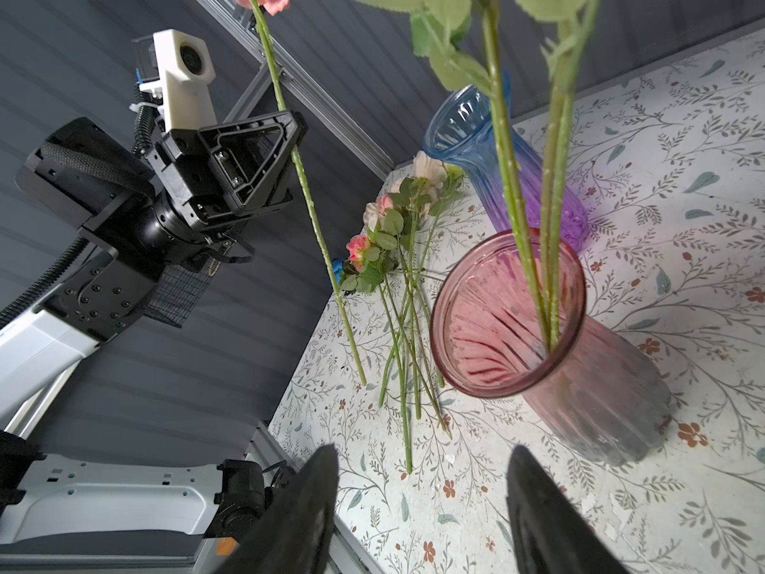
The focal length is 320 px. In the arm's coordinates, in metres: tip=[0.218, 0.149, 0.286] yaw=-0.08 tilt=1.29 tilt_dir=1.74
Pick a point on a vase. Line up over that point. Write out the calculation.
Vase: pixel (593, 387)
Where the gripper would land: (645, 537)
Error right in the image ~ 0.025 m, after correcting for the viewing angle (in raw pixels, the point is left of the landing spot)
Error up in the image ~ 0.065 m
Image right, in the arm's axes = (cos(yaw), sin(yaw)) = (cos(-0.08), sin(-0.08)) = (0.997, -0.080)
Image up, in the arm's axes = (-sin(yaw), cos(yaw)) = (0.080, 0.997)
Move = error right * image right + error up * image up = 0.025 * (0.997, -0.080) + 0.065 * (0.080, 0.997) = (0.030, 0.063) m
Target = tip + move = (0.218, 0.149) + (0.030, 0.063) = (0.248, 0.212) m
Length of the move = sqrt(0.030**2 + 0.063**2) = 0.070 m
Lined up already (within 0.02 m)? 0.070 >= 0.02, so no
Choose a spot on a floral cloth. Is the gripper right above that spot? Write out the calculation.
Floral cloth: pixel (733, 160)
Where the gripper would land: (645, 537)
Error right in the image ~ 0.209 m
Error up in the image ~ 0.284 m
Image right, in the arm's axes = (cos(yaw), sin(yaw)) = (cos(-0.08), sin(-0.08)) = (0.997, -0.080)
Image up, in the arm's axes = (-sin(yaw), cos(yaw)) = (0.080, 0.997)
Move = error right * image right + error up * image up = 0.209 * (0.997, -0.080) + 0.284 * (0.080, 0.997) = (0.231, 0.266) m
Target = tip + move = (0.218, 0.149) + (0.231, 0.266) = (0.449, 0.415) m
Length of the move = sqrt(0.231**2 + 0.266**2) = 0.352 m
Lined up (within 0.02 m)? 0.352 >= 0.02, so no
